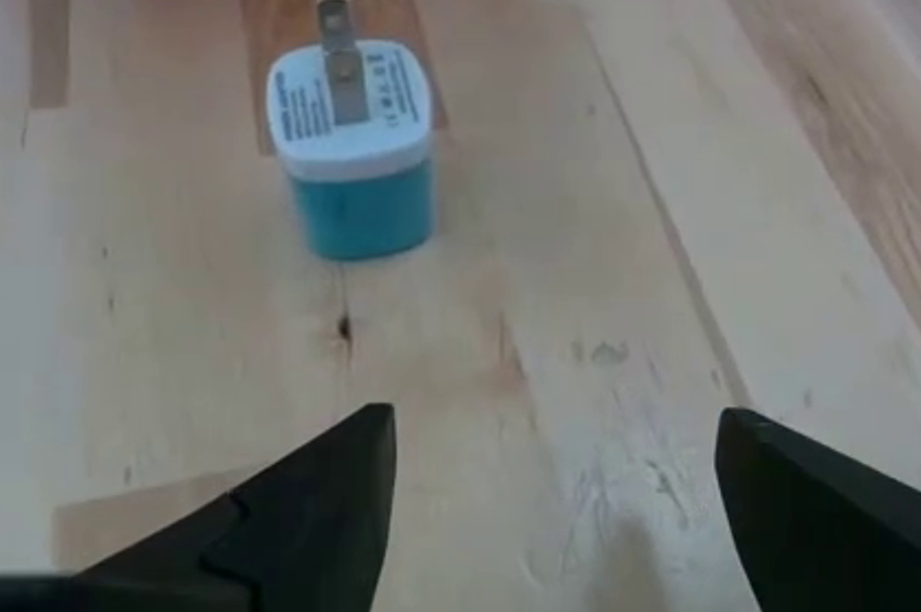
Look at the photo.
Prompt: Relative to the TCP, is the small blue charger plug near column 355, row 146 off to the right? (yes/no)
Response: No

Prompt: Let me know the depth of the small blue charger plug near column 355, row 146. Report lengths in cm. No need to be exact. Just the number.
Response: 13

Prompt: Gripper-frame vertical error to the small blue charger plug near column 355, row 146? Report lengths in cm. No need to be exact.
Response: up: 4

